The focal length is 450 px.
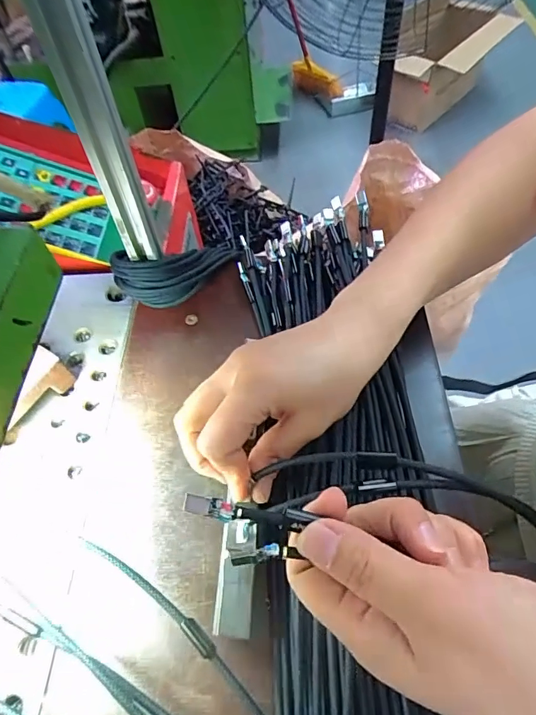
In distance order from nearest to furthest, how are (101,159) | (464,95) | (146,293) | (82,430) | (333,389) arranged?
1. (333,389)
2. (101,159)
3. (82,430)
4. (146,293)
5. (464,95)

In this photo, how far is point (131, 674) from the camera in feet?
0.741

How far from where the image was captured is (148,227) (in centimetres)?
30.8

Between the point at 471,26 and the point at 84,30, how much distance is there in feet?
7.527

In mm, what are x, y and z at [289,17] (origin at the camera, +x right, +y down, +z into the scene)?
(45, -731, 965)

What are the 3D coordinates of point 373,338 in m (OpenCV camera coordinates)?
(0.058, -0.010, 0.245)

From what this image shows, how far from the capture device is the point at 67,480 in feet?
0.949

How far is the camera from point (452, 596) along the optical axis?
0.143m

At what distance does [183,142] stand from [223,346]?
62.8cm

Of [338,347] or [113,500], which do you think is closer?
[338,347]

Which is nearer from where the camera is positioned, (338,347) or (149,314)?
(338,347)

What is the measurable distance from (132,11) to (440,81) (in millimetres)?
1335

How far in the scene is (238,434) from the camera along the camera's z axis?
22.3cm

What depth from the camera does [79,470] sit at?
0.964ft

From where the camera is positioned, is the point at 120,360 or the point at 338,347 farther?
the point at 120,360

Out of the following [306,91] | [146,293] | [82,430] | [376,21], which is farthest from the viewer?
[306,91]

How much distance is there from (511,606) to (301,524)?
0.247ft

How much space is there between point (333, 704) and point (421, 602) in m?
0.104

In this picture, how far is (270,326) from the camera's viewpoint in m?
0.334

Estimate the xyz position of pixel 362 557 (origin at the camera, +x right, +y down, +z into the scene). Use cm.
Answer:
(3.3, 7.1, 15.9)

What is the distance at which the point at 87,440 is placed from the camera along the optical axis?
30.4 cm

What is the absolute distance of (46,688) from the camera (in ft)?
0.747

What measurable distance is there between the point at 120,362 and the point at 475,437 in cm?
30.7
